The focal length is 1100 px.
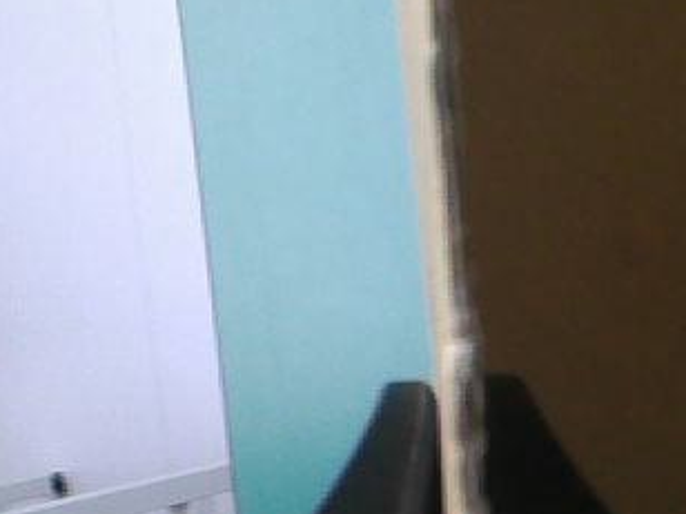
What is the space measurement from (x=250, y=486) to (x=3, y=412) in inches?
85.23

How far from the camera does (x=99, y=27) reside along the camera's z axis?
6.665 ft

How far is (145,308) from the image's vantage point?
1.991m

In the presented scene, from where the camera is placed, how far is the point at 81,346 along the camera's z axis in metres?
2.188

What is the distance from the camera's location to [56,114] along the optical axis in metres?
2.191

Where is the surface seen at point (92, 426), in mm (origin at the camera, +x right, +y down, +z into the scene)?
(-469, 317, 2179)

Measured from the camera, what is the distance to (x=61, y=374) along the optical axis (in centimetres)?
226.2

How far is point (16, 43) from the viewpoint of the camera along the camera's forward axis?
229.4 centimetres

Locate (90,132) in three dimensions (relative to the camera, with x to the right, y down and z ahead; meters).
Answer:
(-0.467, -0.235, 2.095)

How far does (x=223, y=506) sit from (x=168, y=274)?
1.301 feet

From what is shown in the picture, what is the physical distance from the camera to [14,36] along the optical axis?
2.301m

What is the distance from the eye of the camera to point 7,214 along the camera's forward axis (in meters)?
2.392

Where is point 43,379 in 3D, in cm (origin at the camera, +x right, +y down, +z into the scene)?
(-59.8, 24.3, 232.3)

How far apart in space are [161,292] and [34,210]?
1.597 feet

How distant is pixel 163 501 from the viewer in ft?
5.588
